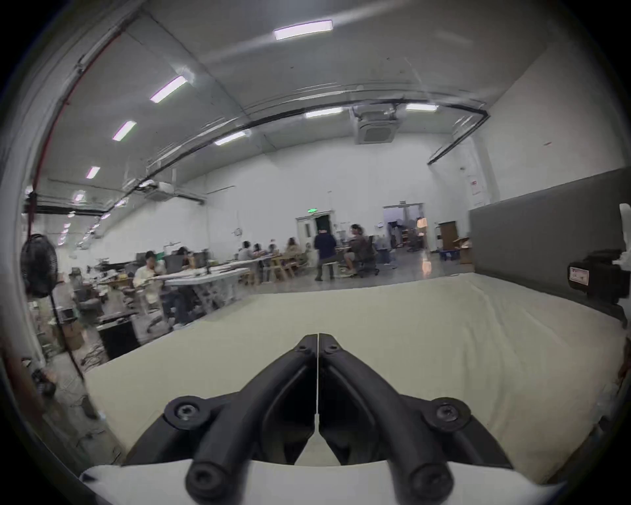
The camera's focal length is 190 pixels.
Tell me how far into the scene pixel (262, 203) sits, measured from the camera.
a) 4.84 meters
b) 11.95 meters
c) 7.60 meters
d) 3.08 meters
=> c) 7.60 meters
Tell me how far into the scene pixel (432, 236) sits, measured from the camera.
a) 6.69 meters
b) 4.03 meters
=> a) 6.69 meters
Tell me how far into the scene pixel (315, 217) sits, measured from the camera.
a) 33.91 meters
b) 72.93 meters
c) 15.77 meters
d) 7.33 meters
=> d) 7.33 meters
Tell me how far into the scene pixel (221, 146) sits, measured from the camera.
a) 2.98 meters
b) 6.09 meters
=> b) 6.09 meters
Tell me how far into the scene pixel (343, 185) sits, measured from the camera.
a) 63.71 meters
b) 30.69 meters
c) 14.79 meters
d) 7.12 meters
=> d) 7.12 meters
Tell me how far into the scene pixel (296, 201) sits, measured from the camera.
a) 16.19 meters
b) 7.41 meters
=> b) 7.41 meters
i need the depth for pixel (343, 191)
a) 15.20 meters
b) 7.14 meters
c) 3.35 meters
=> b) 7.14 meters
Find the distance between pixel (432, 236) and pixel (296, 201).
a) 2.95 meters
b) 22.23 meters
c) 5.78 meters
d) 11.34 meters
=> c) 5.78 meters
